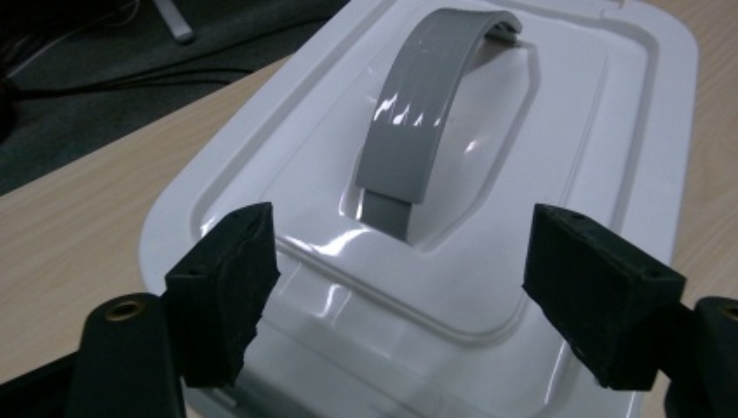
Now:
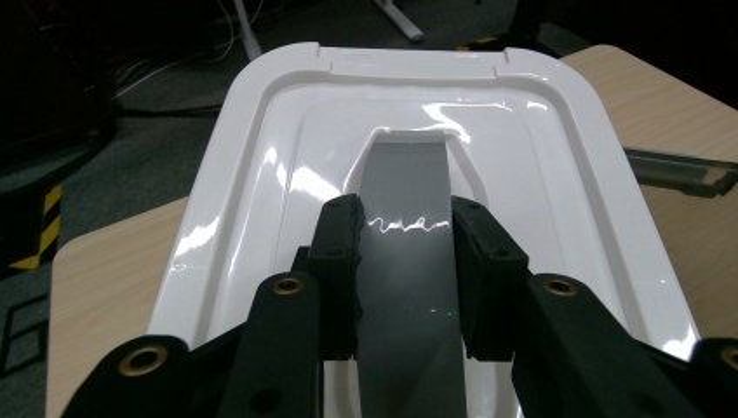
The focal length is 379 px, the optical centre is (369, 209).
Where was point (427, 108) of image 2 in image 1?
out of view
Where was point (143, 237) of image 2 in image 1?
[39, 208]
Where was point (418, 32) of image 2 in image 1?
out of view
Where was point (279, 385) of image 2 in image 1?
on the gripper
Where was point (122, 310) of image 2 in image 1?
[22, 302]
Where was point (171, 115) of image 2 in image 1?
[82, 92]
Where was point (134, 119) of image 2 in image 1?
[37, 101]
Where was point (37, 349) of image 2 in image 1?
out of view
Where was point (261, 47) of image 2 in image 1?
[176, 4]
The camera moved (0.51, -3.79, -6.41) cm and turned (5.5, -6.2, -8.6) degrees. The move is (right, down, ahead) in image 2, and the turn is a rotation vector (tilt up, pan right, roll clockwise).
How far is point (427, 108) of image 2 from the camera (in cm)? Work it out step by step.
In image 1: out of view, so can't triangulate
Depth ≈ 17.9 cm
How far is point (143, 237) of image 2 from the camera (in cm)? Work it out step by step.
In image 1: (39, 208)
Lens distortion: small
Corrected for the turn = (39, 208) rotated by (-5.5, 6.2, 8.6) degrees = (106, 200)
Disparity in x = 106 − 143 = -37 px
Pixels from centre = 106 − 369 = -263 px
Depth = (focal length × move right − pixels from centre × move ahead) ÷ disparity = (379 × 0.51 − (-263) × (-6.41)) ÷ (-37) = (193.29 − 1685.83) ÷ (-37) = -1492.54 ÷ (-37) = 40.3 cm
